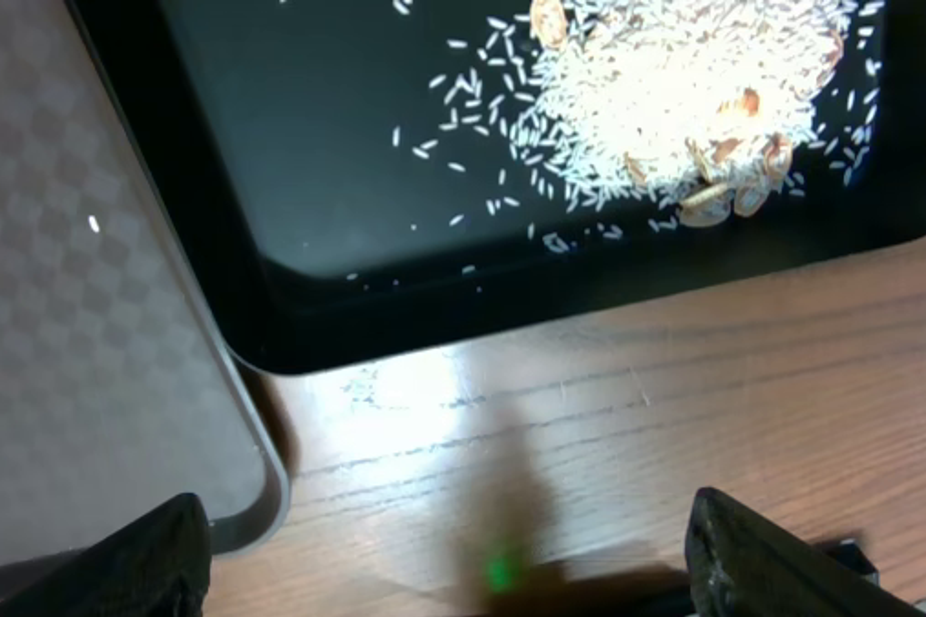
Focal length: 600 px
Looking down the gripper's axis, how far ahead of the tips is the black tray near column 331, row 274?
That'd be 16.7cm.
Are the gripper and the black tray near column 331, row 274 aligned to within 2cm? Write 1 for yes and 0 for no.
0
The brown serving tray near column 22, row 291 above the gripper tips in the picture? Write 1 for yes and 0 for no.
1.
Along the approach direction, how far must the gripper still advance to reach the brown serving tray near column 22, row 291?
Looks like 16.6cm.
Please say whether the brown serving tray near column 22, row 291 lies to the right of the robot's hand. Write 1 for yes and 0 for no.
0
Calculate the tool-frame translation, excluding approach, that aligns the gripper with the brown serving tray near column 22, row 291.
It's 18.1cm to the left and 2.1cm down in the gripper's frame.
